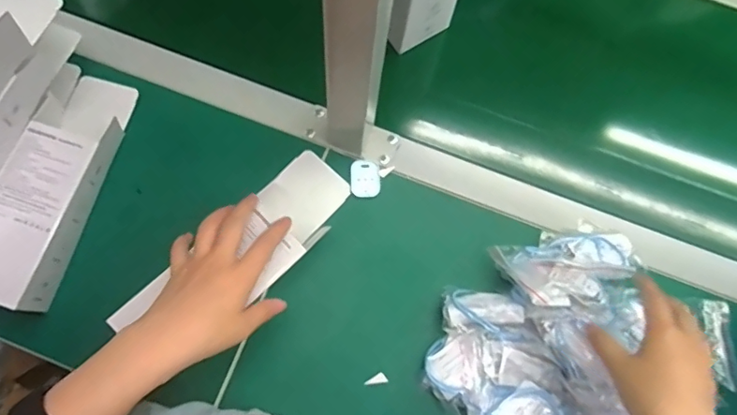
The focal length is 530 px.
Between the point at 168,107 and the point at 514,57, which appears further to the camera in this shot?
the point at 514,57

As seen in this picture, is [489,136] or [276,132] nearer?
[276,132]

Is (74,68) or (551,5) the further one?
(551,5)

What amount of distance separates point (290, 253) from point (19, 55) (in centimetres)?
27.4

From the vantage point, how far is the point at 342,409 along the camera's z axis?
50.4cm

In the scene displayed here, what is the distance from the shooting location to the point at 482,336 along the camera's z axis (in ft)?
1.631

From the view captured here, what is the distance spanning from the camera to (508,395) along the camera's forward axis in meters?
0.480

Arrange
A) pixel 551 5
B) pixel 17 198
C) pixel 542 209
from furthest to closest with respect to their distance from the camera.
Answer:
pixel 551 5 → pixel 542 209 → pixel 17 198

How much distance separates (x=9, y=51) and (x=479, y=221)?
1.449 feet

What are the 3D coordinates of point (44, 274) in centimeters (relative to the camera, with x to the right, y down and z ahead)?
(-29.5, 6.1, 47.6)

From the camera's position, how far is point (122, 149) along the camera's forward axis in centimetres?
55.9

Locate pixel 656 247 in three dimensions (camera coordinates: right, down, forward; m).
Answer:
(0.326, 0.045, 0.611)

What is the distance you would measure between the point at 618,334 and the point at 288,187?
0.341m

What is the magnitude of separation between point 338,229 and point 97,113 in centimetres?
28.6

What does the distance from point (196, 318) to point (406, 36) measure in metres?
0.371

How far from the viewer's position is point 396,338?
1.710ft

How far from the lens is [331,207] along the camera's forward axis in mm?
552

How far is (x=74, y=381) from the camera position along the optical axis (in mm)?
351

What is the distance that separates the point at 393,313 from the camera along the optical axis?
52.8 centimetres

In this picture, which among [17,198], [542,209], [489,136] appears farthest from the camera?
[489,136]

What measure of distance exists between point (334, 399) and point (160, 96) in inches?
14.70

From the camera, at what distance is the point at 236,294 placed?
1.300 ft

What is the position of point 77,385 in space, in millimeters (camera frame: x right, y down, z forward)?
(-194, 119, 350)
